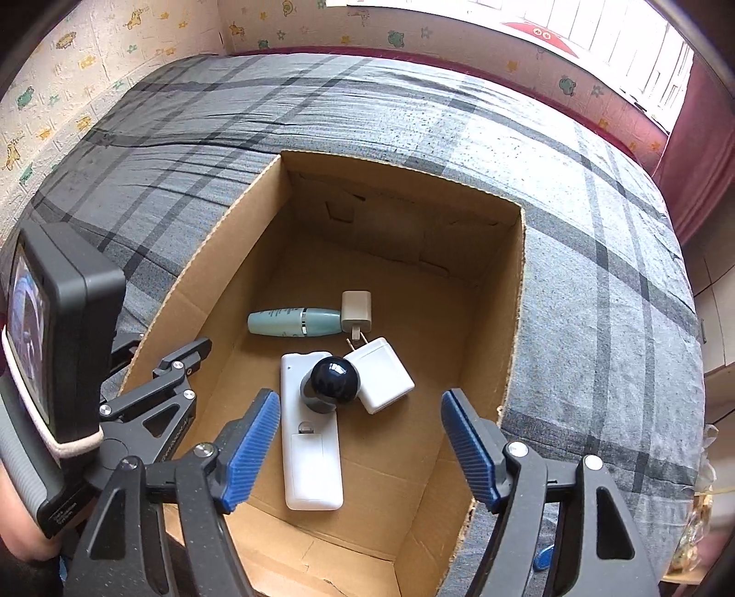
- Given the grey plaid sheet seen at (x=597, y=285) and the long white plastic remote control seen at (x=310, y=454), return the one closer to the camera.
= long white plastic remote control
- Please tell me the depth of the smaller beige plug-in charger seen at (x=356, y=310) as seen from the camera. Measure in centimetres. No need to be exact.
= 24
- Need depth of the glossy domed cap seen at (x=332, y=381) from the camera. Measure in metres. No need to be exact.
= 0.19
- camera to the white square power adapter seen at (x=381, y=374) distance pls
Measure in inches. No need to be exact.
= 9
